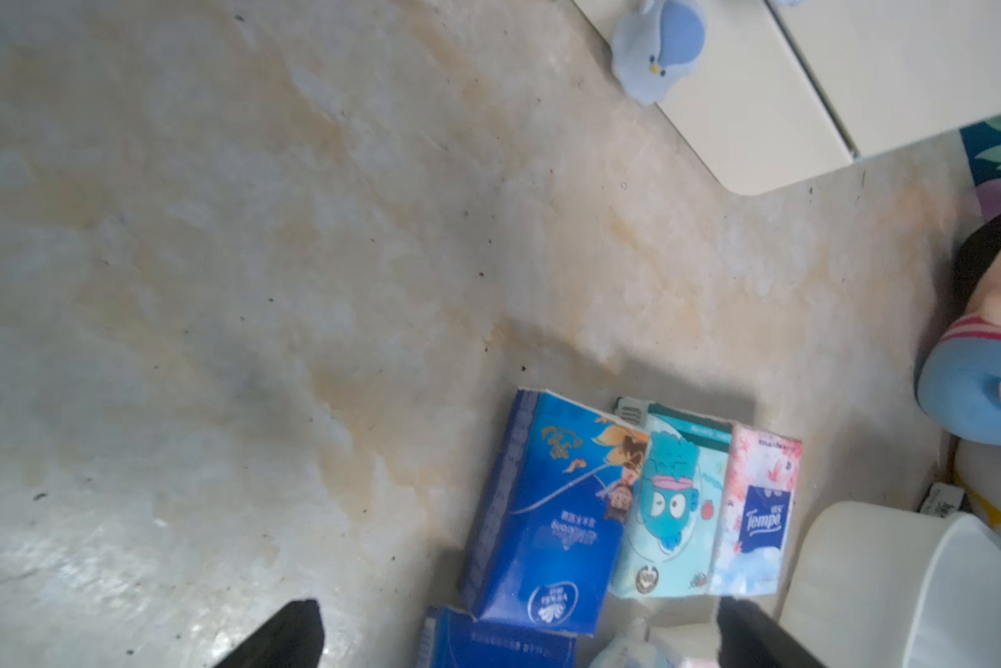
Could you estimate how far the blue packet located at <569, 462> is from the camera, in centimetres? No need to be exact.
15 cm.

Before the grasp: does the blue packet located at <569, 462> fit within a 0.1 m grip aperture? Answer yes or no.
Yes.

